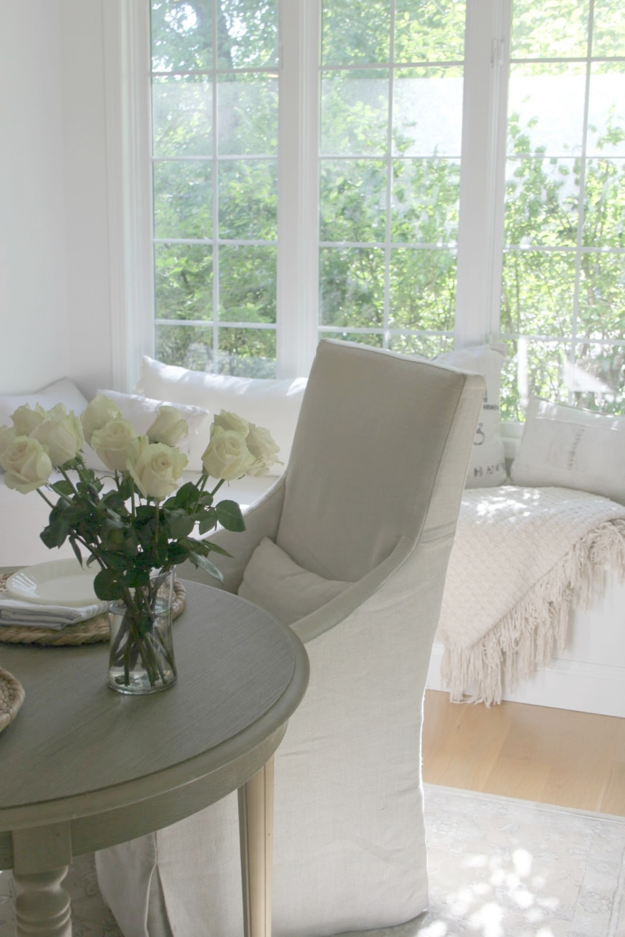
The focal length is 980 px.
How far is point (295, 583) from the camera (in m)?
1.906
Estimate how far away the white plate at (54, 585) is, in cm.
159.5
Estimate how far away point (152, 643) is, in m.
1.229
